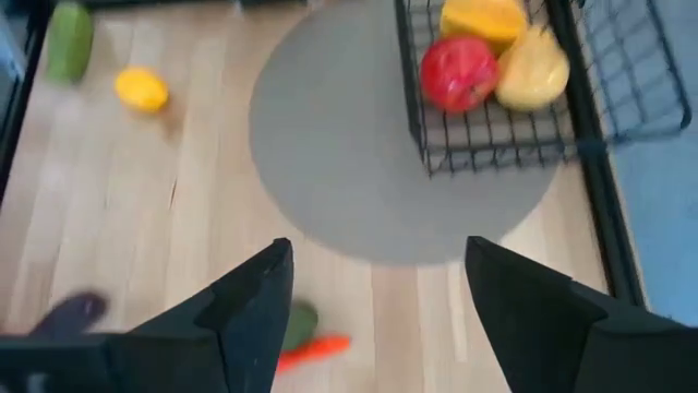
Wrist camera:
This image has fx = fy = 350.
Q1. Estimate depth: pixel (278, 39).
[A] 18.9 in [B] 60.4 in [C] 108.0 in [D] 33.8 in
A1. A

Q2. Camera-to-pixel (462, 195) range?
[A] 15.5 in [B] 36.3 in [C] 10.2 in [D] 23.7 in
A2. A

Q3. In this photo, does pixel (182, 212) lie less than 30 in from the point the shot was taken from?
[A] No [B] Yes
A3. B

